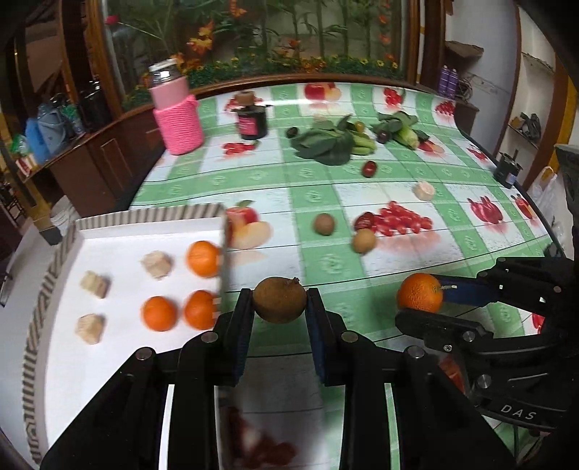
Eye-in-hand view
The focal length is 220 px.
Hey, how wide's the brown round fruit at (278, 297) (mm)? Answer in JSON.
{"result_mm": 26}
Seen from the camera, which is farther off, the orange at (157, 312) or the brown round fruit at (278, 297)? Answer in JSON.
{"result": "orange"}
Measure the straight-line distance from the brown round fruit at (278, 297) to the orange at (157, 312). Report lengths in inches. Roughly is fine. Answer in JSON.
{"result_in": 4}
